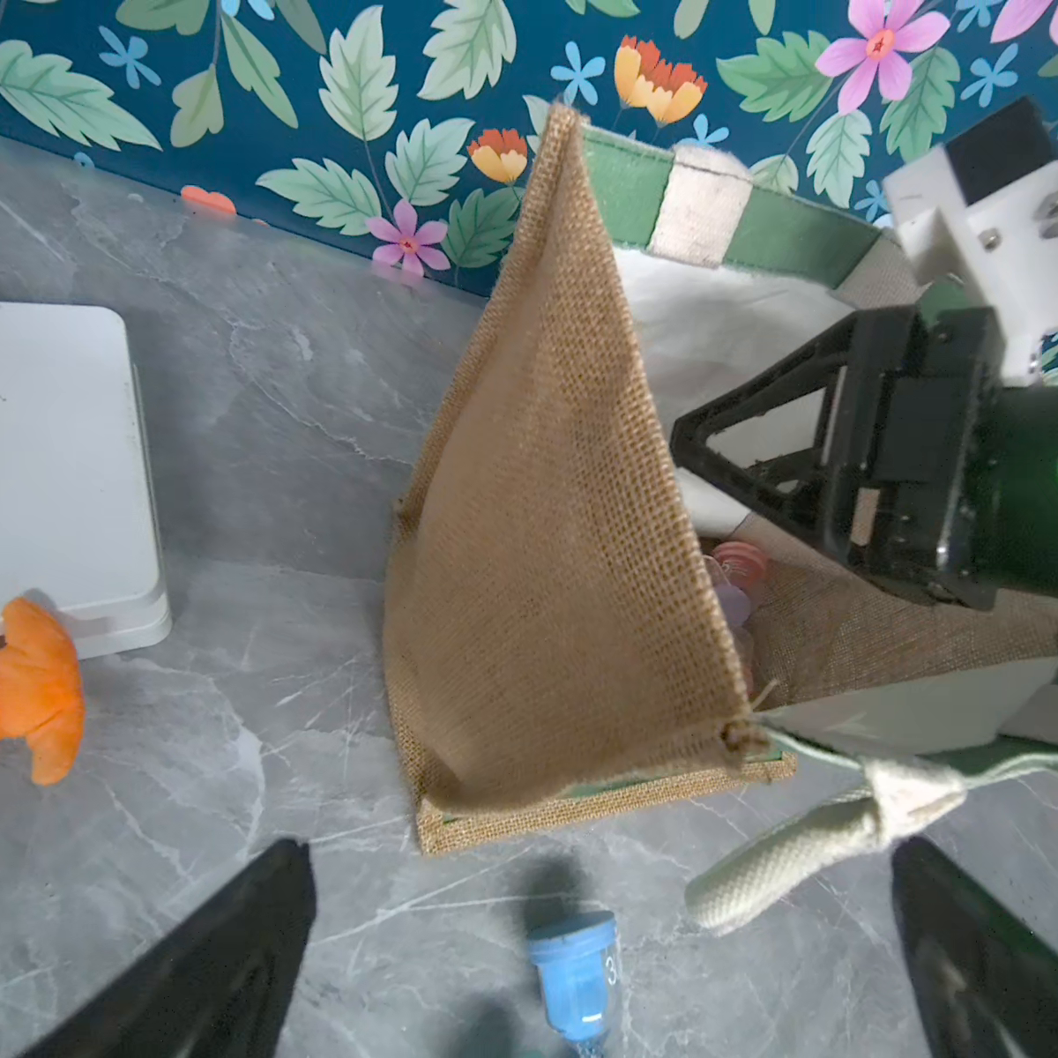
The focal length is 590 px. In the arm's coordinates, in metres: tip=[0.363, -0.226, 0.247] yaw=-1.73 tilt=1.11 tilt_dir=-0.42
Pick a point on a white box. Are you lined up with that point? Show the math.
White box: pixel (36, 466)
Where the gripper would land if lowered vertically: (376, 919)
Gap right in the image: about -0.168 m
Gap up in the image: about 0.141 m
Image right, in the arm's axes = (cos(yaw), sin(yaw)) = (cos(-1.73), sin(-1.73)) = (-0.159, -0.987)
Image up, in the arm's axes = (-sin(yaw), cos(yaw)) = (0.987, -0.159)
Move = gap right * image right + gap up * image up = -0.168 * (-0.159, -0.987) + 0.141 * (0.987, -0.159) = (0.166, 0.143) m
New position = tip + move = (0.363, -0.226) + (0.166, 0.143) = (0.529, -0.083) m
Length of the move = sqrt(0.166^2 + 0.143^2) = 0.219 m
Lined up (within 0.02 m)? 0.219 >= 0.02, so no
